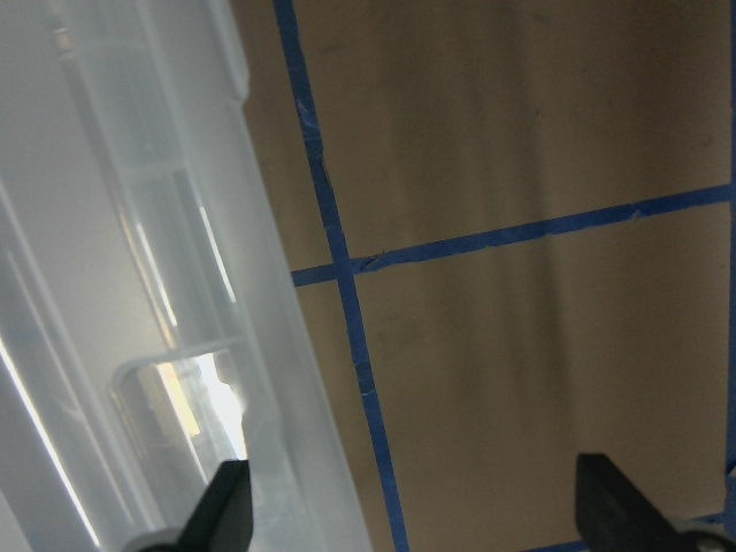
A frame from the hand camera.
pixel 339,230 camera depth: 309 millimetres
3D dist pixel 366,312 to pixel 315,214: 67 millimetres
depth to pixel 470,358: 338 millimetres
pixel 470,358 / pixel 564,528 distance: 157 millimetres
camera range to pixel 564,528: 382 millimetres
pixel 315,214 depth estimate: 306 millimetres
